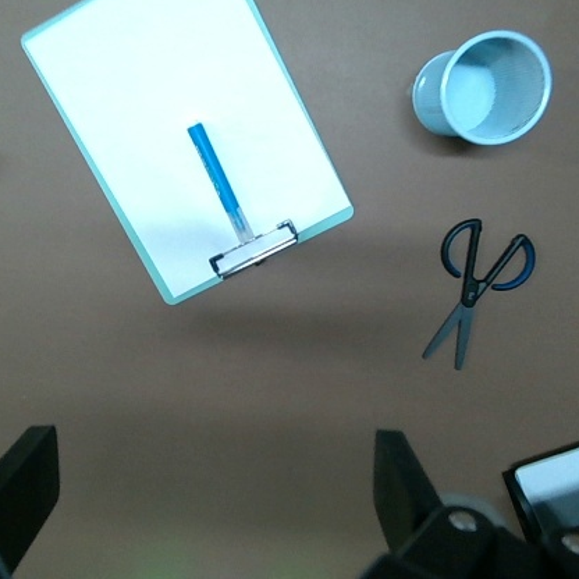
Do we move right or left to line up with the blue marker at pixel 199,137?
Left
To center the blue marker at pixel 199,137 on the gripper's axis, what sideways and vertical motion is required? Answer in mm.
Left: 41 mm, then up: 125 mm
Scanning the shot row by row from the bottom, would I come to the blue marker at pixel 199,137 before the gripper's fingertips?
No
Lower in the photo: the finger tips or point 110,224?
The finger tips
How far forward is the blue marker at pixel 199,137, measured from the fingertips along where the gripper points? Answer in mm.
Around 382 mm
